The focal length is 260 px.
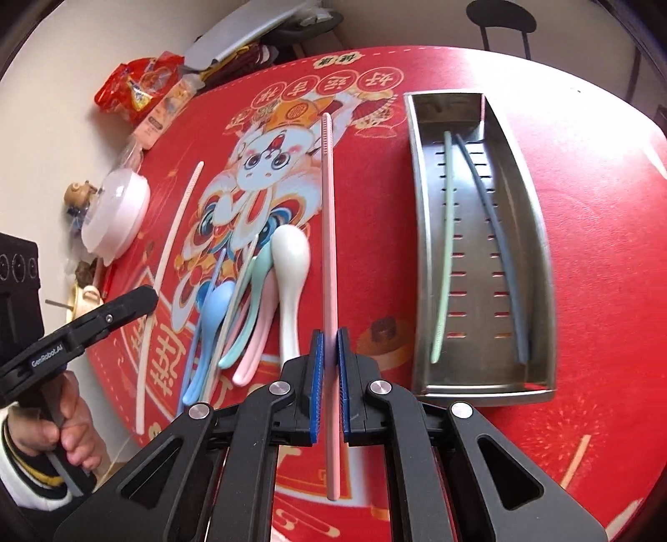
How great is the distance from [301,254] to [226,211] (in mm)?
157

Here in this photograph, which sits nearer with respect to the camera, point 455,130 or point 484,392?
point 484,392

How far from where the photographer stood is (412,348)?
0.18 metres

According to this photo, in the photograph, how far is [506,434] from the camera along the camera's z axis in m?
0.13

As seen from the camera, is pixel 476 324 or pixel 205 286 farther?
pixel 205 286

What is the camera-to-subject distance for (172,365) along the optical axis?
27.2cm

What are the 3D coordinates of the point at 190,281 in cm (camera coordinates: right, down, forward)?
(-18.0, 0.5, 30.1)

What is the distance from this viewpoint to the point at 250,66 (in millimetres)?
606

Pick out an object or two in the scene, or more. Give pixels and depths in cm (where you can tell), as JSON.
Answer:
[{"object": "red mat", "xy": [584, 209]}, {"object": "white spoon", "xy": [288, 267], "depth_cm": 21.8}, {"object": "steel tray", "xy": [419, 217], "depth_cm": 17.0}, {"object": "pink chopstick", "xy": [328, 234], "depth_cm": 12.8}, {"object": "white lidded bowl", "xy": [115, 217], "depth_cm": 35.1}, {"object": "grey-blue chopstick", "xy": [496, 234], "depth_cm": 18.0}]

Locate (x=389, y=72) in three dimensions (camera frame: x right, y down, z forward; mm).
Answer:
(93, -316, 297)

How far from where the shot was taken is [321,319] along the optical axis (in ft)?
0.72

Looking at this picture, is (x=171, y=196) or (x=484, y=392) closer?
(x=484, y=392)

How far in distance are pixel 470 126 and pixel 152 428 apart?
22.16 inches

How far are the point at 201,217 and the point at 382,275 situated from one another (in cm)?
27.3

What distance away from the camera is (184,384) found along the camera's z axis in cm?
25.0

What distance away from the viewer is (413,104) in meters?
0.22

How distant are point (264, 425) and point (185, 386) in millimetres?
256

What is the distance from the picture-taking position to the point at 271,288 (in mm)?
225
